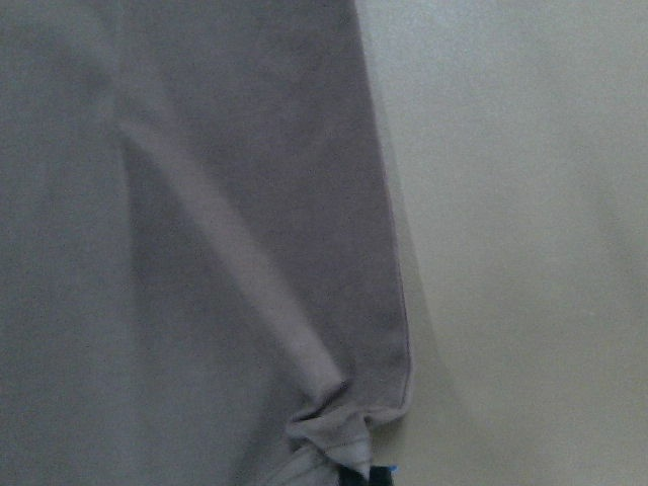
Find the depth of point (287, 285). approximately 0.207 m
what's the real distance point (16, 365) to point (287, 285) approximately 0.134 m
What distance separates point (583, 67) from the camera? approximately 0.203 m
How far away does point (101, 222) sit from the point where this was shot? approximately 0.221 m
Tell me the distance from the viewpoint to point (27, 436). approximately 0.215 m
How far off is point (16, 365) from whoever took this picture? approximately 0.219 m
